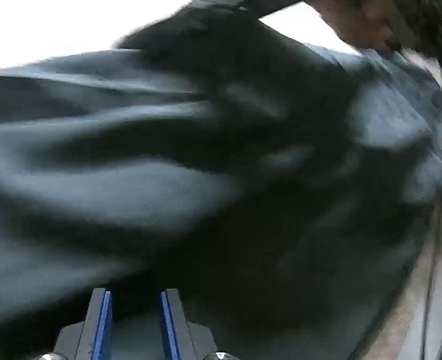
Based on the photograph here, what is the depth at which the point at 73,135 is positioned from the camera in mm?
142

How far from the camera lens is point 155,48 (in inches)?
7.39

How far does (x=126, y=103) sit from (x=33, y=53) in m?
0.096

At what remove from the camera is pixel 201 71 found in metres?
0.190

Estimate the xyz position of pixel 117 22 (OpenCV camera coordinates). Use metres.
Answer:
(-0.078, -0.132, 0.241)

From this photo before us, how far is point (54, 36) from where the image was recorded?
0.206 m

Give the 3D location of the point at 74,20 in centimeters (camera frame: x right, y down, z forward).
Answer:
(-10.9, -13.3, 22.3)

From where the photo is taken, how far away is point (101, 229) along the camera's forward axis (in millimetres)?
130

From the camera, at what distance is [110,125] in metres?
0.150

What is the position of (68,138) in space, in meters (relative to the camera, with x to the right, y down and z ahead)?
(-0.070, -0.020, 0.140)

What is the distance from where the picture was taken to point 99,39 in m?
0.223

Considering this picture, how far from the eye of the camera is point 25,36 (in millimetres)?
195

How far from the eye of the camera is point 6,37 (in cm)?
18.7
